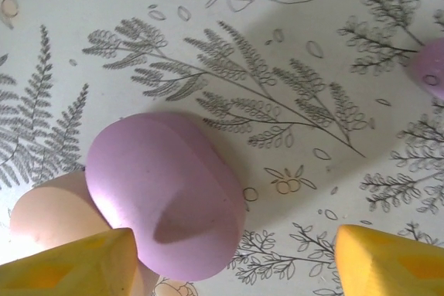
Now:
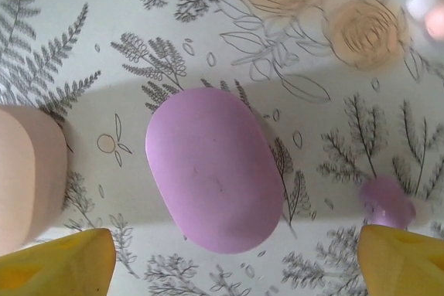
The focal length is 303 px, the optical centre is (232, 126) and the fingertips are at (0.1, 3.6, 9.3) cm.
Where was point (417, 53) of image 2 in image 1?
out of view
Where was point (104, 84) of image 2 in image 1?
[96, 94]
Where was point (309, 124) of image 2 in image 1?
[319, 26]
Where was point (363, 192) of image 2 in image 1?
[417, 68]
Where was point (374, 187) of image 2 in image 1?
[428, 56]
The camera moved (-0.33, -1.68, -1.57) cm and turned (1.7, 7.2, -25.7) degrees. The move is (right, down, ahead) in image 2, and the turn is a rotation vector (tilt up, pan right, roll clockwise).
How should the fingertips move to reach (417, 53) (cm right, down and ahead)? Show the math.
Same point in image 1: out of view, so can't triangulate
Estimated depth ≈ 11.5 cm
Right of the camera = (x - centre x) · depth / focal length = (417 - 232) · 11.5 / 303 = 7.0 cm
Down from the camera = (y - centre y) · depth / focal length = (53 - 126) · 11.5 / 303 = -2.8 cm
From the fingertips = (right, down, depth) - fingertips = (7.0, -2.8, 11.5) - (0.1, 3.6, 9.3) = (6.9, -6.4, 2.2) cm
Would the fingertips close on that exact spot? no
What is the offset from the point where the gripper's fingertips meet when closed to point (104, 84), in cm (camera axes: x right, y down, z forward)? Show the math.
Same point in image 1: (96, 94)
Lens distortion: small
Without the rotation = (96, 94) rotated by (-1.7, -7.2, 25.7) degrees = (77, 33)
Shift in y = 33 - 84 = -51 px
Pixels from centre = 33 - 126 = -93 px
Depth = (focal length · move down - pixels from centre · move ahead) / shift = (303 · (-1.68) - (-93) · (-1.57)) / (-51) = (-509.04 - 146.01) / (-51) = -655.05 / (-51) = 12.8 cm
Right of the camera = (x - centre x) · depth / focal length = (104 - 232) · 12.8 / 303 = -5.4 cm
Down from the camera = (y - centre y) · depth / focal length = (84 - 126) · 12.8 / 303 = -1.8 cm
From the fingertips = (right, down, depth) - fingertips = (-5.4, -1.8, 12.8) - (0.1, 3.6, 9.3) = (-5.5, -5.4, 3.5) cm
Would the fingertips close on that exact spot? no
